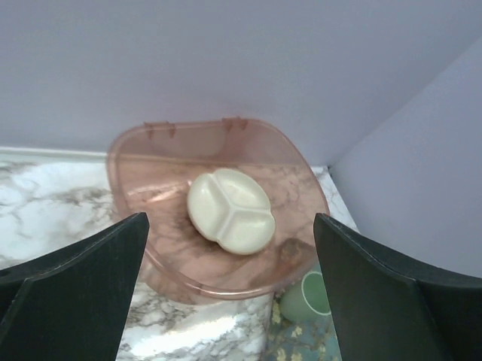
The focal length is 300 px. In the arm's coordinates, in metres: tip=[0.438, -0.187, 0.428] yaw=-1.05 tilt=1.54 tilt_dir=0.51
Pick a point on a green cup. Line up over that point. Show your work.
Green cup: pixel (303, 302)
Spot straight below the gripper: (109, 346)
Gap right in the image ≈ 0.294 m
Gap up in the image ≈ 0.077 m
Image right, in the arm's axes = (cos(yaw), sin(yaw)) = (cos(-1.05), sin(-1.05)) = (0.498, -0.867)
Image up, in the arm's axes = (-sin(yaw), cos(yaw)) = (0.867, 0.498)
Move = gap right × image right + gap up × image up = 0.294 × (0.498, -0.867) + 0.077 × (0.867, 0.498) = (0.213, -0.217) m
Goal = tip + move = (0.438, -0.187) + (0.213, -0.217) = (0.651, -0.404) m
Length of the move = √(0.213² + (-0.217)²) = 0.304 m
Lined up already (within 0.02 m)? 0.304 ≥ 0.02, so no
